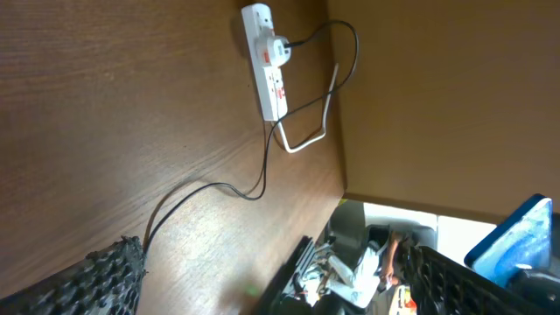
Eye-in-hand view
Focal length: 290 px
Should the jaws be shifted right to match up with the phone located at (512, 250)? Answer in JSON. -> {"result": true}
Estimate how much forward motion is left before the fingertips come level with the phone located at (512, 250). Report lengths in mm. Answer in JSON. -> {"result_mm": 98}
